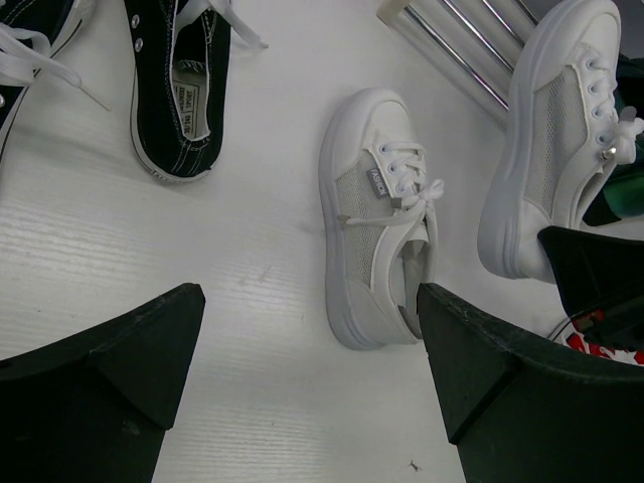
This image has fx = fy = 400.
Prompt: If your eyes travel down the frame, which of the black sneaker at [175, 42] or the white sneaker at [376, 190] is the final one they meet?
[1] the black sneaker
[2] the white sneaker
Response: [2] the white sneaker

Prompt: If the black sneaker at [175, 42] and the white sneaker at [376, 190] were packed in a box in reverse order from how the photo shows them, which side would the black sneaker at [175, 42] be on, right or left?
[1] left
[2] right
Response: [2] right

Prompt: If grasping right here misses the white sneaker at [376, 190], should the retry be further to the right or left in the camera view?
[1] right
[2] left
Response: [1] right

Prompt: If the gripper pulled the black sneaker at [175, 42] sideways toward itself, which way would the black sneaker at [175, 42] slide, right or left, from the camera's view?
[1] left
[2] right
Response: [2] right

